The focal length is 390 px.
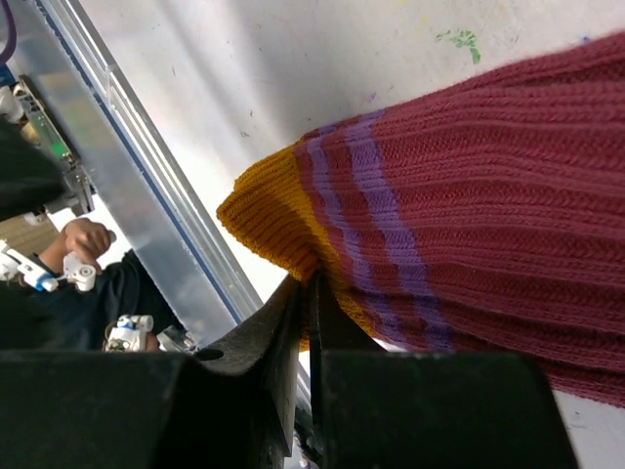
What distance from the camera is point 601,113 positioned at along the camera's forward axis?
60 millimetres

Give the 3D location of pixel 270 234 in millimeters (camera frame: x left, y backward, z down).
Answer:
(17, -134, 1)

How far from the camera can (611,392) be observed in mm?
80

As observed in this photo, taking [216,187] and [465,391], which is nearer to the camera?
[465,391]

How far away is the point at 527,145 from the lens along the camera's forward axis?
0.227 feet

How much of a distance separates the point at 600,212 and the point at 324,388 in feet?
0.198

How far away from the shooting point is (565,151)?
0.065 metres

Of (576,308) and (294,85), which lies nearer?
(576,308)

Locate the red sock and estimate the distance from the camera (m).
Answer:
[488,176], 0.077 m

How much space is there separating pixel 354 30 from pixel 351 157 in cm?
3.1

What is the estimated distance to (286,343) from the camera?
81mm

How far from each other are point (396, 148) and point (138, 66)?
0.674 feet

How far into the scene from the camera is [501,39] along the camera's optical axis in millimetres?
69

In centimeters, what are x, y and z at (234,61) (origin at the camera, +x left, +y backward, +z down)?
(3.2, -14.2, -6.4)

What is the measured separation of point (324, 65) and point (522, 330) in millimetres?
85

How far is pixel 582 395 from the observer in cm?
8.5

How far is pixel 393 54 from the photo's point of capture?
3.45 inches

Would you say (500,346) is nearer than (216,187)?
Yes
